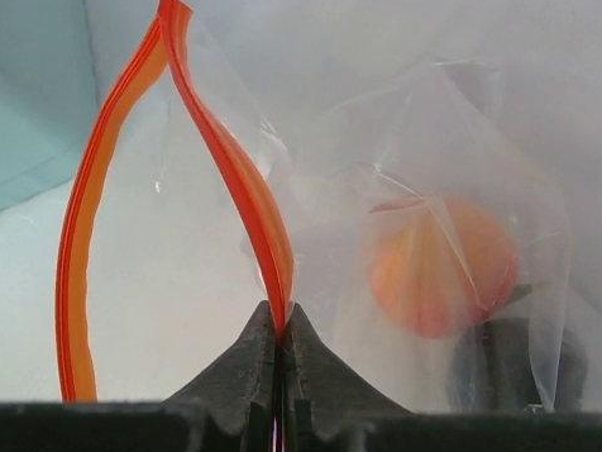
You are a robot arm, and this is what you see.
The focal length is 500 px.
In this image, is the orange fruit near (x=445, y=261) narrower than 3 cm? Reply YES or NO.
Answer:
NO
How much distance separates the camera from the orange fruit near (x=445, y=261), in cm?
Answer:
Approximately 28.5 cm
